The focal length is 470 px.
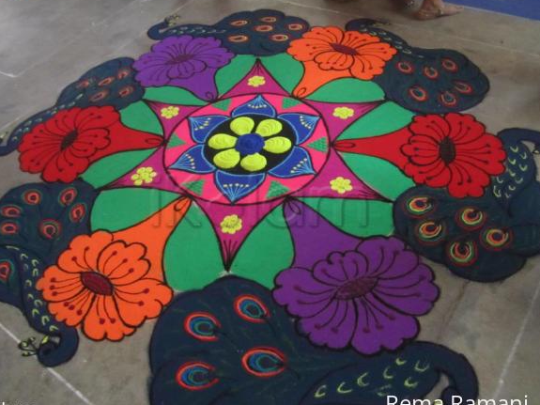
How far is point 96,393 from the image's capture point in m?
1.31

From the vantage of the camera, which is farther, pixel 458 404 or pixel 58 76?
pixel 58 76

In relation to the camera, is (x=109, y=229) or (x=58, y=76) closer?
(x=109, y=229)

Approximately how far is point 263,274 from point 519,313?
2.58 feet

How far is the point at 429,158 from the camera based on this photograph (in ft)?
6.03

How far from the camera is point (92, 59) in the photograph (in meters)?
2.46

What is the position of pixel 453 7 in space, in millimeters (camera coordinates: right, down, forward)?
(1001, -1064, 2566)

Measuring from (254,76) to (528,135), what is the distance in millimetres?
1223

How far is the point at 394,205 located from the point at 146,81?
1.36 m

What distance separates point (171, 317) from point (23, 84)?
5.33 ft

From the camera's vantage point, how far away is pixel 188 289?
5.00 ft

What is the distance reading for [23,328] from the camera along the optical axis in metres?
1.46

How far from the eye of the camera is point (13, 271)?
160cm

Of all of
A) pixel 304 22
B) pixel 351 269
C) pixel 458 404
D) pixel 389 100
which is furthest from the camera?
pixel 304 22

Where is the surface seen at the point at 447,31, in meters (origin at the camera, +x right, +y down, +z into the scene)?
(0.92, -0.89, 2.44)

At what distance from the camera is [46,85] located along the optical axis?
233 centimetres

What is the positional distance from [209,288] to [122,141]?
86 cm

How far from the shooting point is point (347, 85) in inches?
85.7

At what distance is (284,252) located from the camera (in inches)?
62.8

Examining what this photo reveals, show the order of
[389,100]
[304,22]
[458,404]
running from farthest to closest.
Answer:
[304,22]
[389,100]
[458,404]

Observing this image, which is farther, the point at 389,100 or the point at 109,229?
the point at 389,100

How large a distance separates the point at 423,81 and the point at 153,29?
1.51 m

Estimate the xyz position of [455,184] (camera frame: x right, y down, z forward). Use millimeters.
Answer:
(687, -66, 1745)
